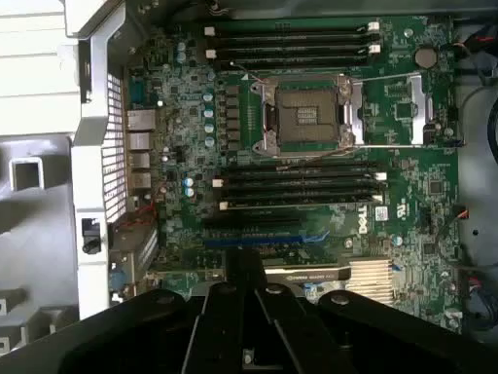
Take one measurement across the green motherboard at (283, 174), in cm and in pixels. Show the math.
Actual size ≈ 29.2 cm
Edge pixels: (151, 176), (457, 173)
Apparent size = √((457 − 151)² + (176 − 173)²) = 306 px
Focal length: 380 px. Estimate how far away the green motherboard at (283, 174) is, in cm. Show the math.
Depth = focal length × actual size ÷ apparent size = 380 × 29.2 ÷ 306 = 36.3 cm
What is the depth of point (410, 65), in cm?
36.2
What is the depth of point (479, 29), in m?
0.38
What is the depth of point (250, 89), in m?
0.36
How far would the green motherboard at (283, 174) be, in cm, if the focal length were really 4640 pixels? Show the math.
Depth = focal length × actual size ÷ apparent size = 4640 × 29.2 ÷ 306 = 442.8 cm
